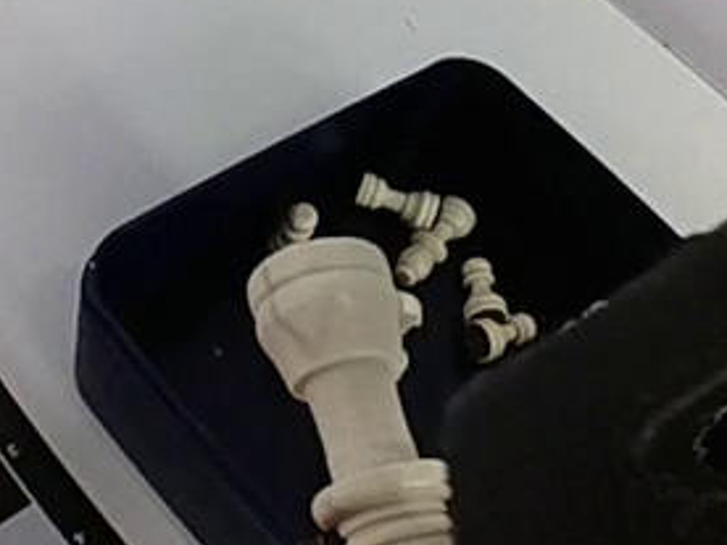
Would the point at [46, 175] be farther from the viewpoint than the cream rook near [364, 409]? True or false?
True.
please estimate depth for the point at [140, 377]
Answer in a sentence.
From the lens, the point at [140, 377] is about 0.229 m away.
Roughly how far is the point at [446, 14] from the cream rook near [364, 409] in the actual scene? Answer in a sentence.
In the real scene, the point at [446, 14] and the cream rook near [364, 409] are separated by 0.373 m, point to point.
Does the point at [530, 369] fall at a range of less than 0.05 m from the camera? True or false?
False.
